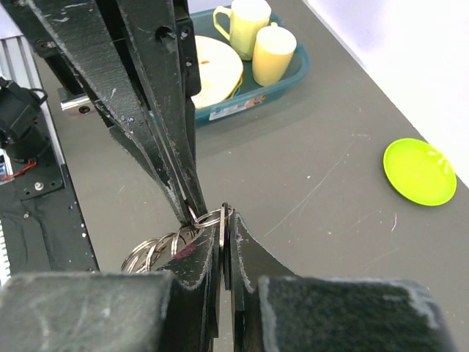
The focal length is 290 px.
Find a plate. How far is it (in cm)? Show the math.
Pixel: (419, 171)
Edge pixels: (386, 150), (453, 195)
Size in pixels = sqrt((453 - 386)**2 + (195 - 150)**2) = 81 px
Actual size ~ 15.2 cm
Distance from the camera = focal length * actual size / size in pixels = 290 * 15.2 / 81 = 54.4 cm
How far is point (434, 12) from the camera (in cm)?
55.9
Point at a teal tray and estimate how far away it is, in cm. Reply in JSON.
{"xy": [251, 95], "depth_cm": 53.4}
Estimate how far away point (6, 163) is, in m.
0.50
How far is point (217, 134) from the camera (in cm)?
58.2
